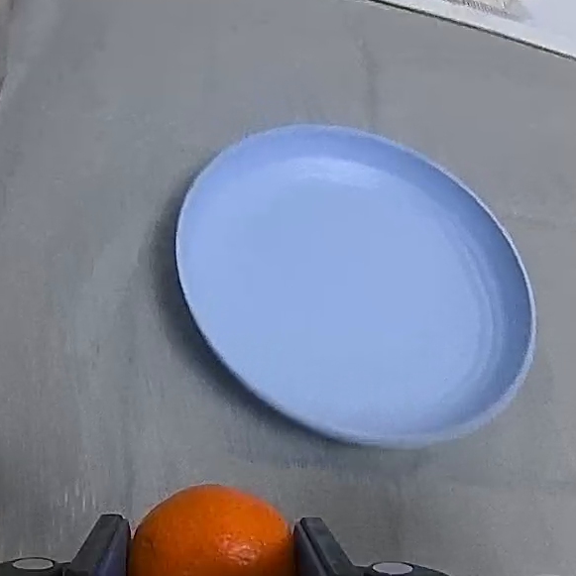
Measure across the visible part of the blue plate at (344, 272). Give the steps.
Physical size ≈ 19.6 cm
Edge pixels: (197, 179), (513, 394)
Size in the image = sqrt((513 - 197)^2 + (394 - 179)^2) = 382 px
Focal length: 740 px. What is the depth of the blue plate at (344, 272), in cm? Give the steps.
Distance = focal length * physical size / size in the image = 740 * 19.6 / 382 = 38.0 cm
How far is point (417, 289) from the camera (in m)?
0.39
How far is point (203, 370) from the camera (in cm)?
34.6
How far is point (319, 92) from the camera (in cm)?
46.2
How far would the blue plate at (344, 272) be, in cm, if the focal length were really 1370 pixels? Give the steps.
Distance = focal length * physical size / size in the image = 1370 * 19.6 / 382 = 70.3 cm
